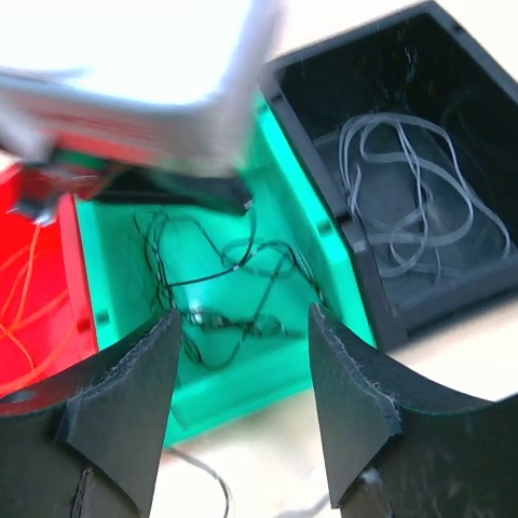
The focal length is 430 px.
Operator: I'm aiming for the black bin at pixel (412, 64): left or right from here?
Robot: right
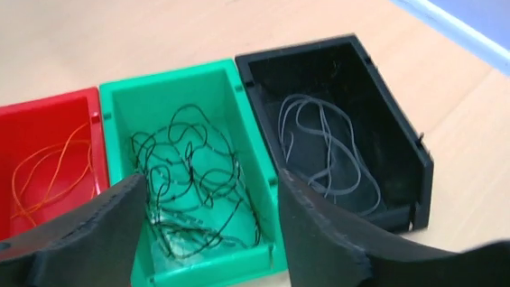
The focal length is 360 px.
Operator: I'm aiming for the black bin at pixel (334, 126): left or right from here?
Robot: right
